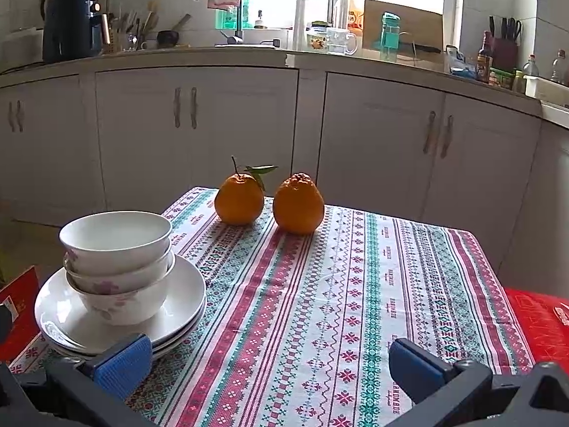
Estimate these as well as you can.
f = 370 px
The real width of the orange @ [299, 207] is roughly 79 mm.
distance from the white bowl @ [136, 279] to the orange @ [299, 207] is roughly 304 mm
Between the orange @ [299, 207] and the white bowl @ [136, 279], the nearer to the camera turns out to be the white bowl.
